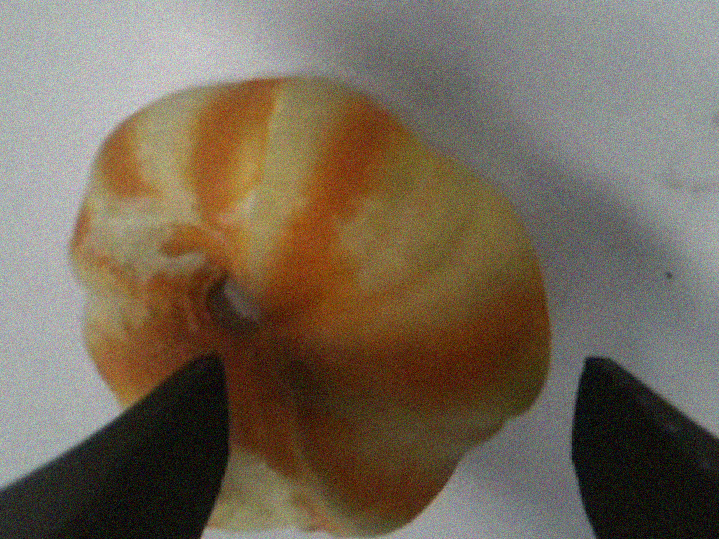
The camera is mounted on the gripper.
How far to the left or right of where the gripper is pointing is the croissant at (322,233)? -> 0.5in left.
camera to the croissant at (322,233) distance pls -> 4.1in.
